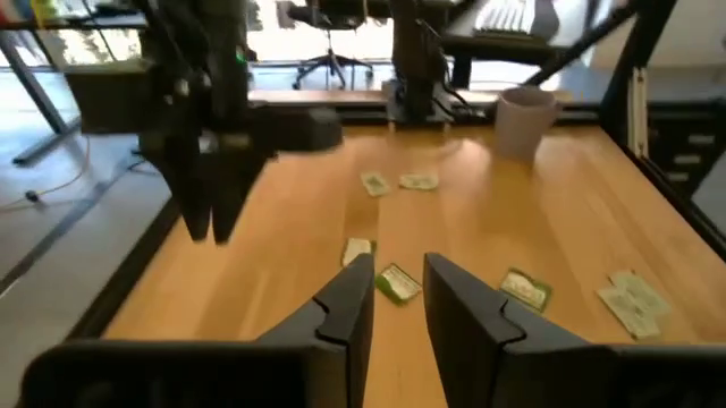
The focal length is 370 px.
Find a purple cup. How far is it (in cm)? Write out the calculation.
Location: (524, 118)
Edges: (505, 156), (537, 86)
Size in pixels = √((537 - 505)² + (156 - 86)²) = 77 px
Physical size ≈ 12.6 cm
Distance from the camera = focal length · physical size / size in pixels = 370 · 12.6 / 77 = 60.5 cm
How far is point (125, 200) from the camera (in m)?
2.036
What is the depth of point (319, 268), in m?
0.454
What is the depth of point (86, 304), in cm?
147.8
